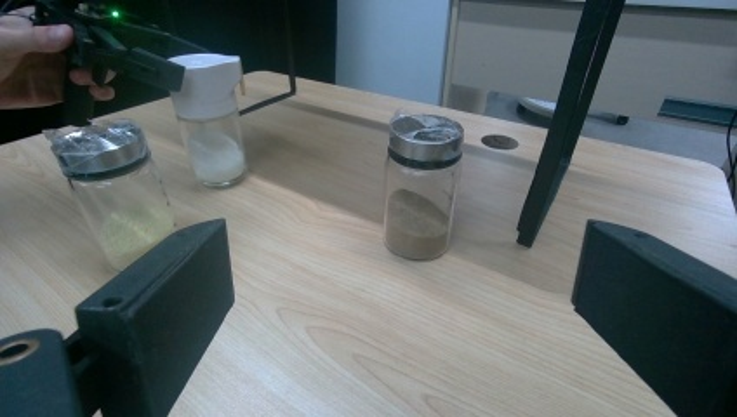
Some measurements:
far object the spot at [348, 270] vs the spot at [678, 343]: the spot at [348, 270]
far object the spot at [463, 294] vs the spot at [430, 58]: the spot at [430, 58]
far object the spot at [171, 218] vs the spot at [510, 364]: the spot at [171, 218]
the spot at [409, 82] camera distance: 181.7 cm
